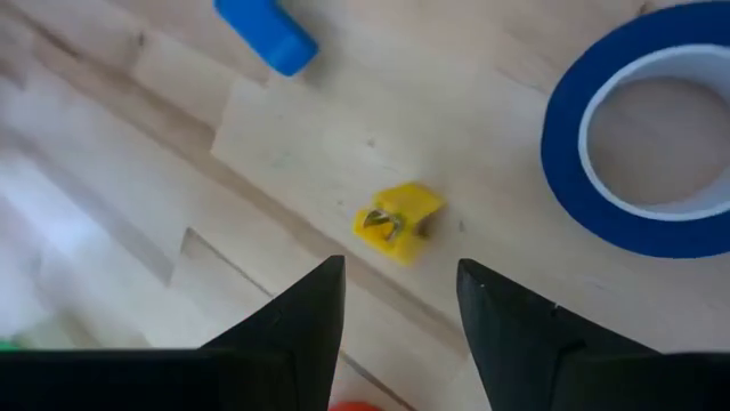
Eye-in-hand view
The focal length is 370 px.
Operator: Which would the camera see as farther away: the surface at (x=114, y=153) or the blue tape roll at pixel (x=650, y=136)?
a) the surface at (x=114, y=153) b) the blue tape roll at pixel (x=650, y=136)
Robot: a) the surface at (x=114, y=153)
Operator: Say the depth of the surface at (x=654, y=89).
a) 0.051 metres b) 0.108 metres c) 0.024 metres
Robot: b) 0.108 metres
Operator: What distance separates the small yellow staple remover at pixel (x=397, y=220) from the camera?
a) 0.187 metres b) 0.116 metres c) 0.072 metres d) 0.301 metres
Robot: b) 0.116 metres
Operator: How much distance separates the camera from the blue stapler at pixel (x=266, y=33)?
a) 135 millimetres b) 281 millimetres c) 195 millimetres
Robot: a) 135 millimetres
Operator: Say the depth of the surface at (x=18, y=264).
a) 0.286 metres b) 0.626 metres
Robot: a) 0.286 metres
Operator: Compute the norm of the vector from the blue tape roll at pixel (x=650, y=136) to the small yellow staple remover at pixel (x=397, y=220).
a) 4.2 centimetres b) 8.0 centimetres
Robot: b) 8.0 centimetres
